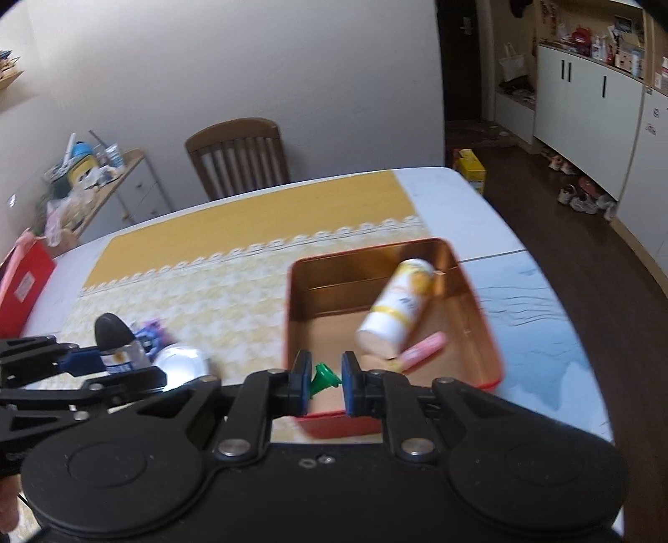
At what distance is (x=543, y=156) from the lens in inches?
76.94

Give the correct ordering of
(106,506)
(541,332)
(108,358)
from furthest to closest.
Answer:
1. (541,332)
2. (108,358)
3. (106,506)

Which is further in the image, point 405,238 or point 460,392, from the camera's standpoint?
point 405,238

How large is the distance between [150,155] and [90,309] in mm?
923

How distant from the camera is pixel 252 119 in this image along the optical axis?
95.9 cm

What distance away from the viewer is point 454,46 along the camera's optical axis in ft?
6.465

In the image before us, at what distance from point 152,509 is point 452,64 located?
3092 millimetres

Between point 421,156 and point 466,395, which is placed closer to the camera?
point 466,395

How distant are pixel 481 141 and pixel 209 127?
2.135m

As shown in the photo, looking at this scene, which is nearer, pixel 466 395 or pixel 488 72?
pixel 466 395

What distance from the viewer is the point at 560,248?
4.258 feet

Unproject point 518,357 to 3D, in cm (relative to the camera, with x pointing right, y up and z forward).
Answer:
(20.1, -7.6, 27.7)

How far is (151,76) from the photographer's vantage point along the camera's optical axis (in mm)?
847

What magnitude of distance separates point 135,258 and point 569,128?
243.9 cm

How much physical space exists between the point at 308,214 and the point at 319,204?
33 millimetres

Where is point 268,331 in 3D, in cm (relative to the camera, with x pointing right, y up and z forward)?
(-7.0, -5.5, 36.0)

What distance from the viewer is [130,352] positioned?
0.475 ft

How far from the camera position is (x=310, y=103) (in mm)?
1043

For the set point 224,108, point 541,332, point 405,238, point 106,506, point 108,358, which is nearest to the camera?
point 106,506

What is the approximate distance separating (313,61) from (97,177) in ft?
3.012

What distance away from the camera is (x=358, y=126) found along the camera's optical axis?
1128 mm

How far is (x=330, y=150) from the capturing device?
1.192 meters

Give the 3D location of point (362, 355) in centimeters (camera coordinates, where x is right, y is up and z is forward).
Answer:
(3.5, -7.2, 31.2)
